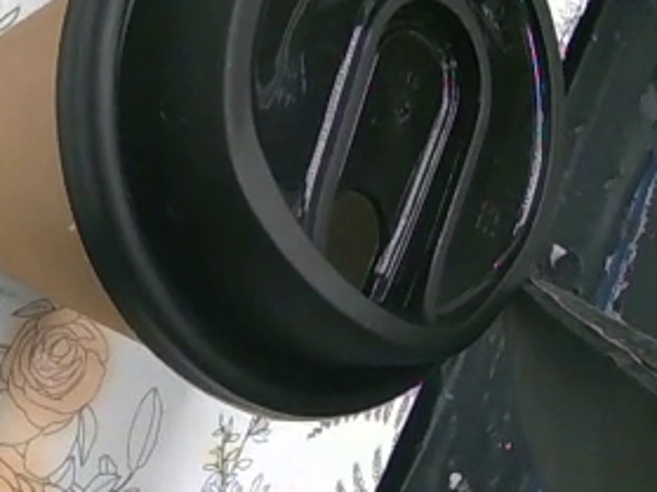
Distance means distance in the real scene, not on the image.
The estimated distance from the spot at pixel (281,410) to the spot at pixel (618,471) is 4.1 centimeters.
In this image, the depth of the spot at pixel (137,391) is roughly 22.9 centimeters.
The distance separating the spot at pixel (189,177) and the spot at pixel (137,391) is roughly 13.6 centimeters.
